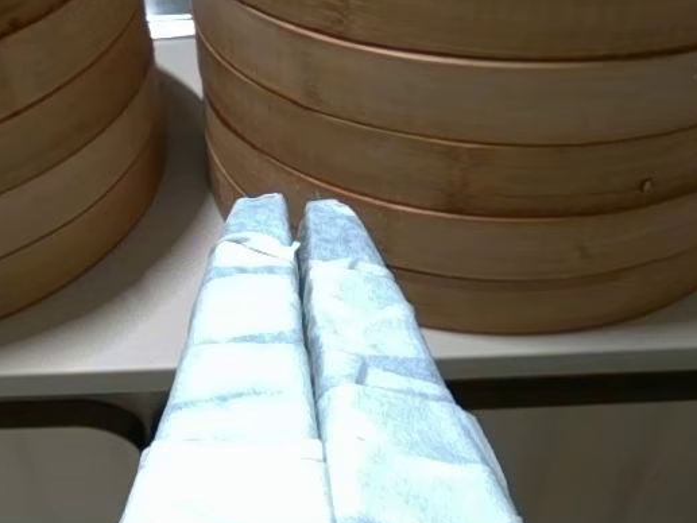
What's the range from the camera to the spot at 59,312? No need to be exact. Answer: 35 cm.
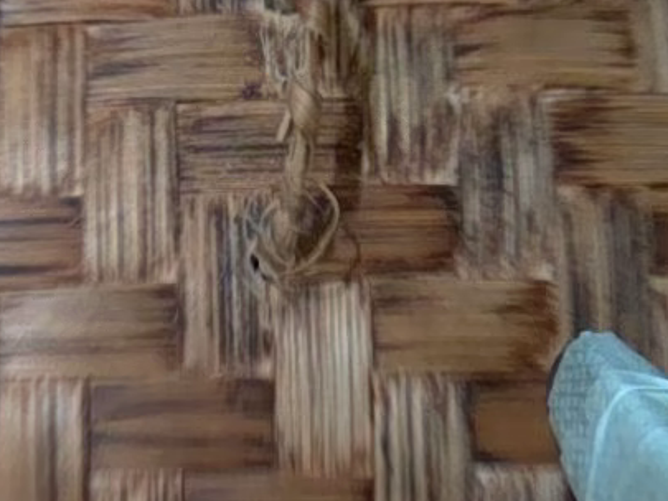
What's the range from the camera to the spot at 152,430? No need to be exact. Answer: 16 cm.
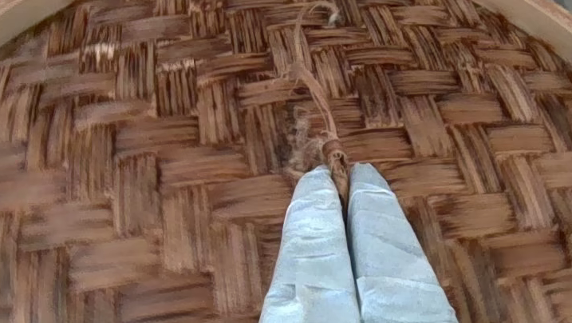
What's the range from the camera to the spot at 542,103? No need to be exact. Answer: 19 cm.
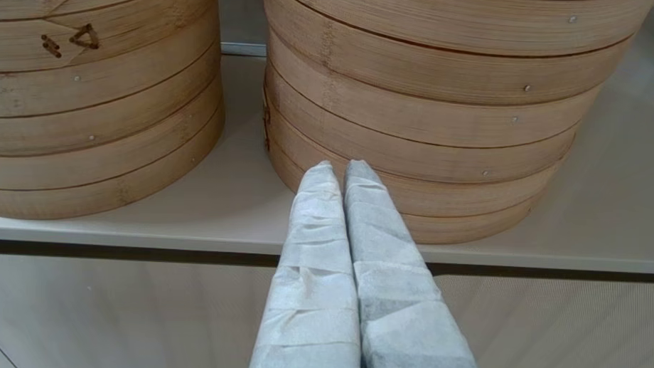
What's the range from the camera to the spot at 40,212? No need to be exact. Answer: 33 cm.
